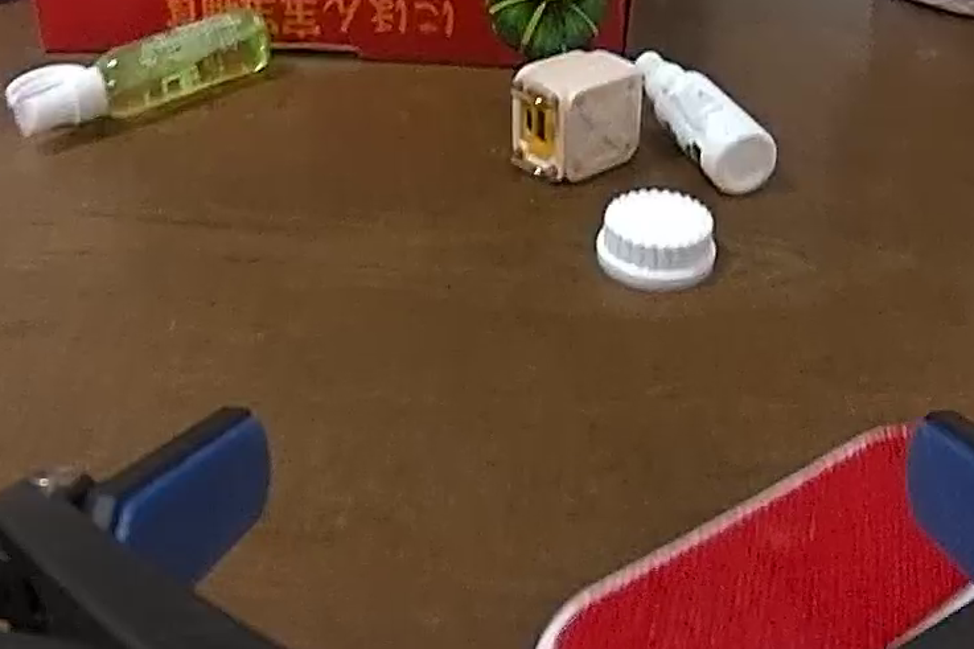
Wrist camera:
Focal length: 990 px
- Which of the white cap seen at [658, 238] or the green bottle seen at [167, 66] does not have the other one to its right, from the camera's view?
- the white cap
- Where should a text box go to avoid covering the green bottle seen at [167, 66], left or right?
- right
